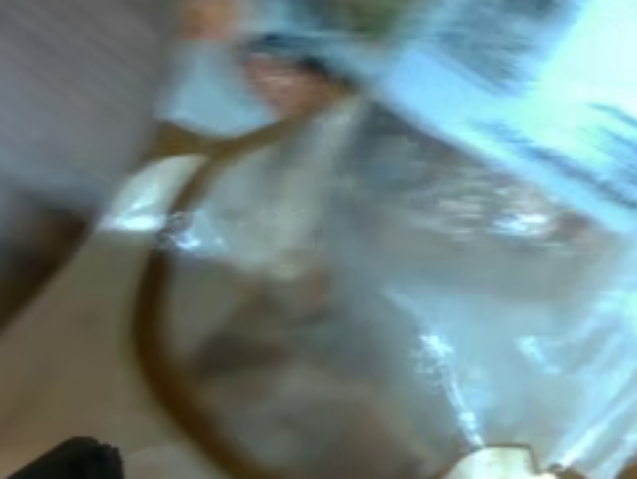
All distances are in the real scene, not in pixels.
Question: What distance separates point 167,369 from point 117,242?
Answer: roughly 0.025 metres

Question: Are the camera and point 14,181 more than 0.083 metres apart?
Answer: yep

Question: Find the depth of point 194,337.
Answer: roughly 0.157 metres

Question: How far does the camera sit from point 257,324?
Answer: roughly 0.156 metres

